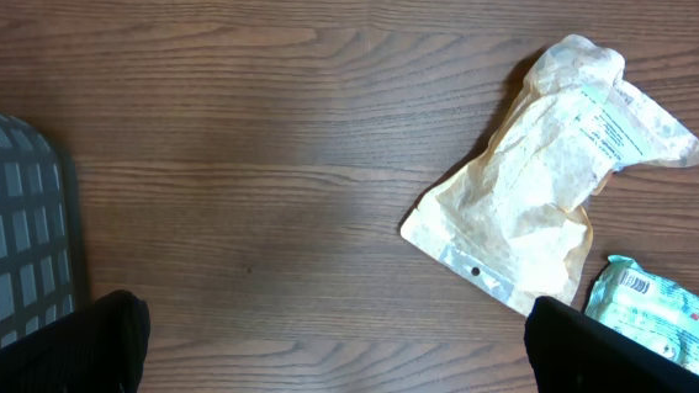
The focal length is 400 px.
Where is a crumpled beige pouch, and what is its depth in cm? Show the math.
Location: (547, 184)
Edge pixels: (463, 277), (639, 91)
Span in pixels = √((639 - 463)² + (277 - 91)²) = 256 px
True span ≈ 21.0 cm
Distance from the camera = focal length × true span / span in pixels = 400 × 21.0 / 256 = 32.8 cm
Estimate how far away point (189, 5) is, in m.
0.36
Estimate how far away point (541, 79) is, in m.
0.32
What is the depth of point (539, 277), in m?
0.34
